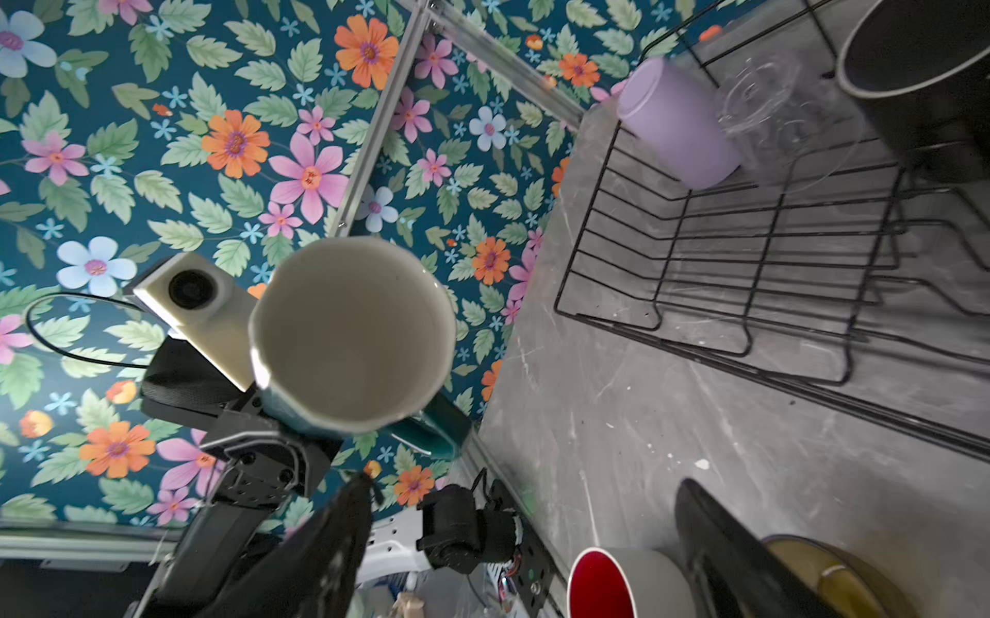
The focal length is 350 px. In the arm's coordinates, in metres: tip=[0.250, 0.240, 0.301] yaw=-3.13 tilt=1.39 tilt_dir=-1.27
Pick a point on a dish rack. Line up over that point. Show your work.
Dish rack: pixel (820, 290)
Going straight down, the gripper lands at: (912, 570)
Offset right in the image: about 0.053 m, after correcting for the viewing angle (in raw pixels, the point is left of the landing spot)
Offset up in the image: about 0.175 m
Image right, in the arm's axes = (cos(yaw), sin(yaw)) = (cos(-3.13), sin(-3.13)) = (-1.000, -0.012)
Image up, in the arm's axes = (-sin(yaw), cos(yaw)) = (0.012, -1.000)
Move = offset right * image right + offset up * image up = 0.053 * (-1.000, -0.012) + 0.175 * (0.012, -1.000) = (-0.051, -0.176) m
Target = tip + move = (0.250, 0.240) + (-0.051, -0.176) = (0.199, 0.064) m
Length of the move = sqrt((-0.051)^2 + (-0.176)^2) = 0.183 m
Lined up before the move (within 0.02 m)? 0.183 >= 0.02, so no
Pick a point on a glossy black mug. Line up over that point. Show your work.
Glossy black mug: pixel (912, 71)
Going straight down, the gripper lands at: (912, 570)
Offset right in the image: about 0.157 m
Offset up in the image: about 0.178 m
Image right, in the arm's axes = (cos(yaw), sin(yaw)) = (cos(-3.13), sin(-3.13)) = (-1.000, -0.012)
Image up, in the arm's axes = (-sin(yaw), cos(yaw)) = (0.012, -1.000)
Move = offset right * image right + offset up * image up = 0.157 * (-1.000, -0.012) + 0.178 * (0.012, -1.000) = (-0.155, -0.180) m
Target = tip + move = (0.250, 0.240) + (-0.155, -0.180) = (0.095, 0.060) m
Length of the move = sqrt((-0.155)^2 + (-0.180)^2) = 0.238 m
Lined up before the move (within 0.02 m)? 0.238 >= 0.02, so no
